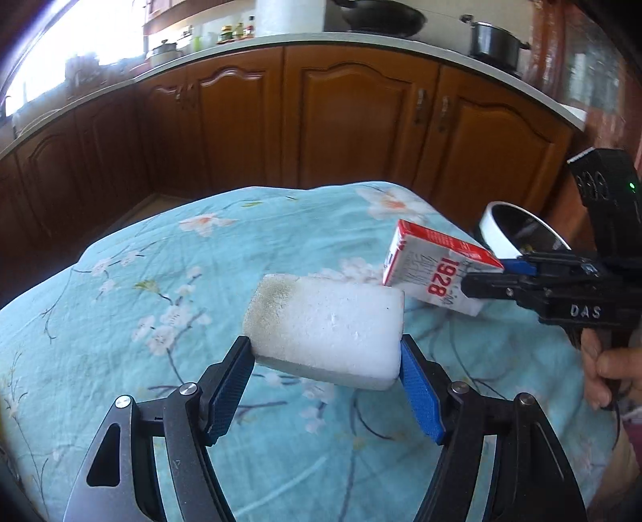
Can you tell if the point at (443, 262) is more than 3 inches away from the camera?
Yes.
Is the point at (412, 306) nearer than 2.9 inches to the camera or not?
No.
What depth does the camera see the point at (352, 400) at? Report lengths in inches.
4.8 inches.
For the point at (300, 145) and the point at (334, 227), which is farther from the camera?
The point at (300, 145).
